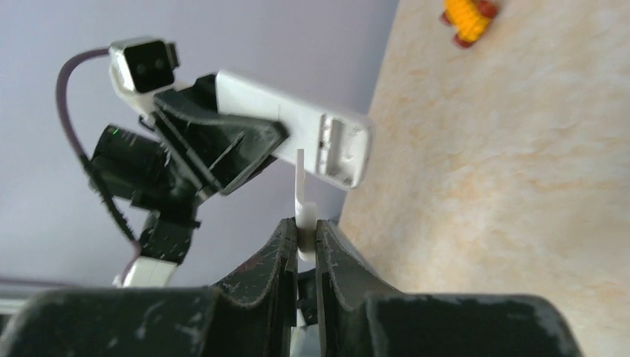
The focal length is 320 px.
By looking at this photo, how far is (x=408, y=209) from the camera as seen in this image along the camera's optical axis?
0.546m

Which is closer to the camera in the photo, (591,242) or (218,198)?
(591,242)

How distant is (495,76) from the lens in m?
0.417

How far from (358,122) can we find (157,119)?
17.9 centimetres

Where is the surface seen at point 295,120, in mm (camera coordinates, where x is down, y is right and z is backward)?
(-41, -14, -219)

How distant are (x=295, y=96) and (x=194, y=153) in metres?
0.107

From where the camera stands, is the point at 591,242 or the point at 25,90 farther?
the point at 25,90

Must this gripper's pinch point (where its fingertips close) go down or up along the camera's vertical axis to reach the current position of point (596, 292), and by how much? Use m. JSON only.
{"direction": "down", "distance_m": 0.076}

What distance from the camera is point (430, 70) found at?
0.553 m

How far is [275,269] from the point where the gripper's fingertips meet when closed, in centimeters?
6.4

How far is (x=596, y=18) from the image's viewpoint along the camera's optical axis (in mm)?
312

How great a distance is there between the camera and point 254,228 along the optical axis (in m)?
0.815

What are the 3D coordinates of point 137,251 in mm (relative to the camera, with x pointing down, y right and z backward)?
(81, -206, -369)

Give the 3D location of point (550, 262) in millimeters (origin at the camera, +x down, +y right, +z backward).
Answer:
(80, 232, -312)

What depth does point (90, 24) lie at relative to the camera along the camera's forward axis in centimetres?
61.4

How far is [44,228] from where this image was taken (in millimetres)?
688

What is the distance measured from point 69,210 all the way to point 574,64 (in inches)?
35.39

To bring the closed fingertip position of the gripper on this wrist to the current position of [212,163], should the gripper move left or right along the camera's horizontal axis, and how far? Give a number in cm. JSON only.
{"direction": "left", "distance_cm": 8.2}

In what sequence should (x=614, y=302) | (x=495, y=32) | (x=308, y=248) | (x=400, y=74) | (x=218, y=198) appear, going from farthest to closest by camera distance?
1. (x=218, y=198)
2. (x=400, y=74)
3. (x=495, y=32)
4. (x=614, y=302)
5. (x=308, y=248)

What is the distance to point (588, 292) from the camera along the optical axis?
0.914 ft

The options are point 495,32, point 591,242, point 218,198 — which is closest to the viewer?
point 591,242

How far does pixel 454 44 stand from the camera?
50.3 cm

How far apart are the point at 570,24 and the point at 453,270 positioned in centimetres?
31.1

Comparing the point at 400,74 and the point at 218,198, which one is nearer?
the point at 400,74

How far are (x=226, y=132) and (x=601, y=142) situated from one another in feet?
1.092

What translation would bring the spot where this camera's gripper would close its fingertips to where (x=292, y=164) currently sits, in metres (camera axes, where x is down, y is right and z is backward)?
(-0.060, -0.052, -0.645)

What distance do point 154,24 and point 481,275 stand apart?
0.725 meters
